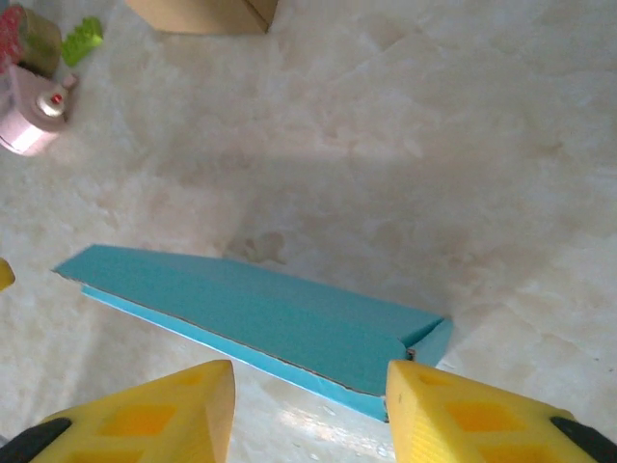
Should the TCP slide left or right to align with the brown cardboard box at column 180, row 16? -> Left.
remaining fingertip advance to the brown cardboard box in inches? A rough figure will do. -> 14 inches.
How much should the hand move up or down, in its own frame, to line up with the brown cardboard box in inches? A rough figure will do. -> Up: 4 inches.
